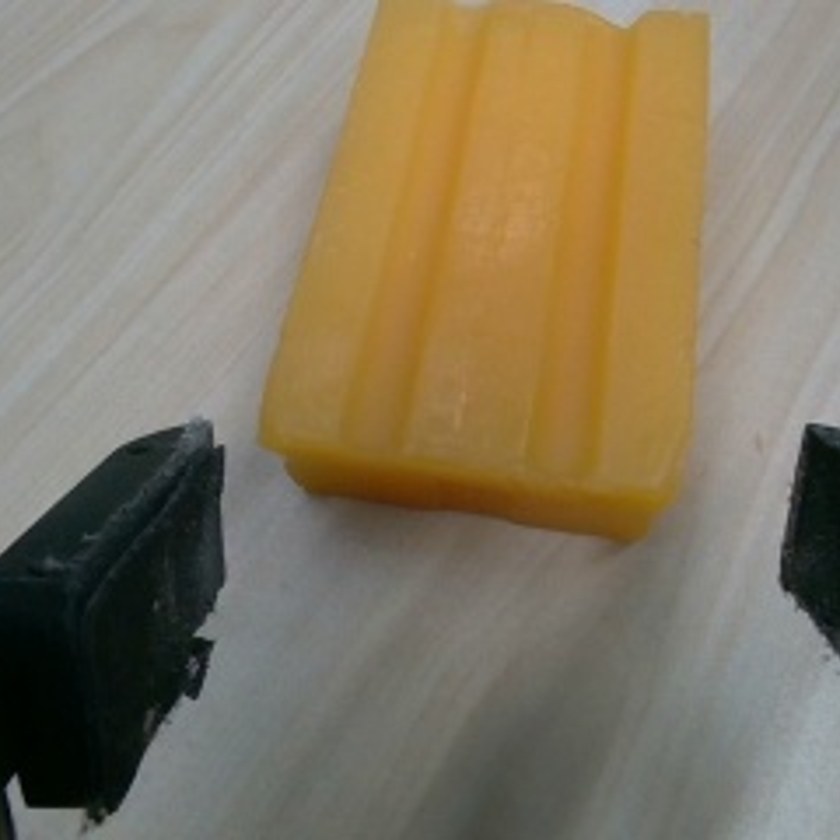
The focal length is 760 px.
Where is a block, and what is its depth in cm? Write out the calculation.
Position in the image: (502, 264)
Endpoints: (315, 221), (698, 284)
Size in the image = sqrt((698 - 315)**2 + (284 - 221)**2) = 388 px
Physical size ~ 7.0 cm
Distance = focal length * physical size / size in the image = 760 * 7.0 / 388 = 13.7 cm
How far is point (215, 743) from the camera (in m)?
0.138
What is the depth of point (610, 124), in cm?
14.5
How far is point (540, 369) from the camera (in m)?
0.128
